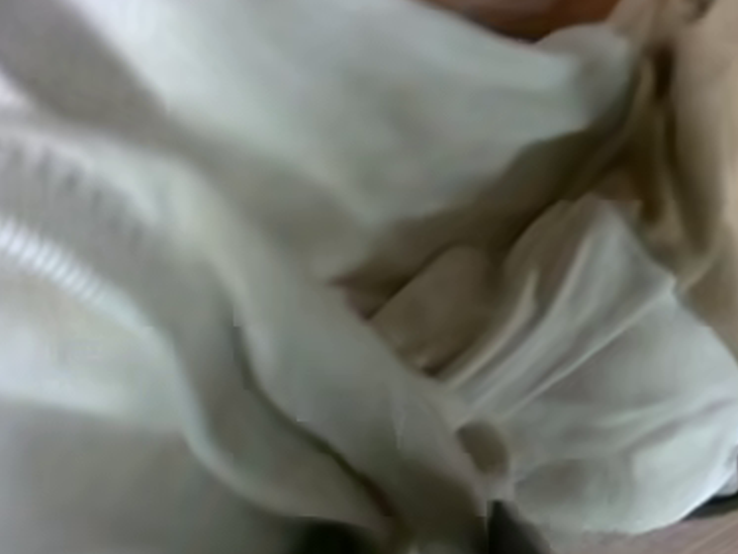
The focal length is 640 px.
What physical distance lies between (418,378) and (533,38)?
76 millimetres

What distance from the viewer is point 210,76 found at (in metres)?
0.104

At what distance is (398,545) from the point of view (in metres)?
0.109

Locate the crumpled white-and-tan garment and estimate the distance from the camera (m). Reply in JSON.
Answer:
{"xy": [147, 285], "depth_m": 0.101}

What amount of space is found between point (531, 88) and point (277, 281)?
6.4cm

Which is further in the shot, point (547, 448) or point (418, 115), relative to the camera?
point (547, 448)

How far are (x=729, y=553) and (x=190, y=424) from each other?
235 millimetres

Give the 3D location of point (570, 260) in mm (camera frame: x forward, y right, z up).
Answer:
(126, 41, 3)

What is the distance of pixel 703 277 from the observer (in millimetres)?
145

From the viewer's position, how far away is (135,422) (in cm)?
10.9

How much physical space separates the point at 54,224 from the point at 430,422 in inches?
2.55

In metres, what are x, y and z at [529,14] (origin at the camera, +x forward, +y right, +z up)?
(0.134, 0.034, 0.055)

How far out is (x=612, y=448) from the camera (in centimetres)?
15.3

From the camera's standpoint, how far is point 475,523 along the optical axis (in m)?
0.107

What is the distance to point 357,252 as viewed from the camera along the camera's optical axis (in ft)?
0.408

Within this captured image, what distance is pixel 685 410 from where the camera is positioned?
15.8 cm

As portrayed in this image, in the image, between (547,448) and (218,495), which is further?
(547,448)

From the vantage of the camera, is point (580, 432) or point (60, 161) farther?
point (580, 432)
